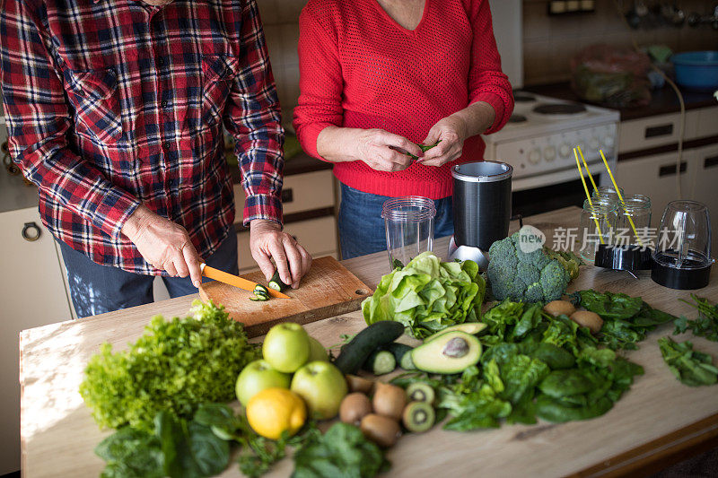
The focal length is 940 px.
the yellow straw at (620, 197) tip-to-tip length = 0.6 feet
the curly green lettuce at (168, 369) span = 0.8 feet
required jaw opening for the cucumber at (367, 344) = 0.1 feet
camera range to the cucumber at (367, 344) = 4.6 feet
